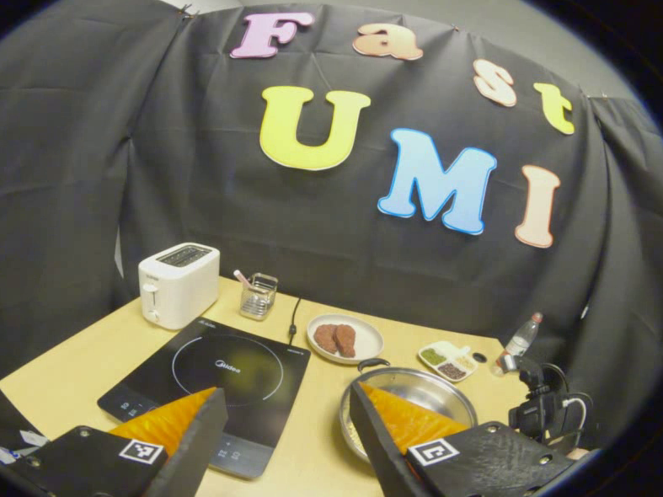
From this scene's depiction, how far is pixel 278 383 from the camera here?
417 mm

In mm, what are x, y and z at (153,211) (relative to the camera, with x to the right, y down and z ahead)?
(-626, -162, 800)

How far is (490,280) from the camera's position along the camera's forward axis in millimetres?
835

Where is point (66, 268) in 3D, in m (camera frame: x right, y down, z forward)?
(-0.799, 0.059, 0.515)

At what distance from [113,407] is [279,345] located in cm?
36.5

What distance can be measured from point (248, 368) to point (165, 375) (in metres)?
0.154

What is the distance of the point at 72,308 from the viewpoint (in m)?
0.537

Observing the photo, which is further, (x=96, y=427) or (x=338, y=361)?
(x=338, y=361)

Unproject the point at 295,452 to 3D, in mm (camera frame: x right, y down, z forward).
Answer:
(-39, 364, 304)

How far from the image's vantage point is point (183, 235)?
2.857ft

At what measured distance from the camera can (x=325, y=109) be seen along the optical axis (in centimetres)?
74.4

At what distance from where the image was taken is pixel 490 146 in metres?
0.729

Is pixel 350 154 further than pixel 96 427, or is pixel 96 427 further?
pixel 350 154

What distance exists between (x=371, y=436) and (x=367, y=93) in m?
0.914

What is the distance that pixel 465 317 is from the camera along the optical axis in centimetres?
87.2

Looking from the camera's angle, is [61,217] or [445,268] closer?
[61,217]

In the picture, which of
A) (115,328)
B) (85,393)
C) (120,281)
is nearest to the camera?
(85,393)

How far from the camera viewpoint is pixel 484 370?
0.641 m

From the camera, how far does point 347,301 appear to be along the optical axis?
888 millimetres

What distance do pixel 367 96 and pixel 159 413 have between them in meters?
0.925

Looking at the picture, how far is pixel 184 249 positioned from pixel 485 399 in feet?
3.021

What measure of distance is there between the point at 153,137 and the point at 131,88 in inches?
10.23

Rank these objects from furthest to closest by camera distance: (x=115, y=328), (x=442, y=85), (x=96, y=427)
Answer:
(x=442, y=85) → (x=115, y=328) → (x=96, y=427)
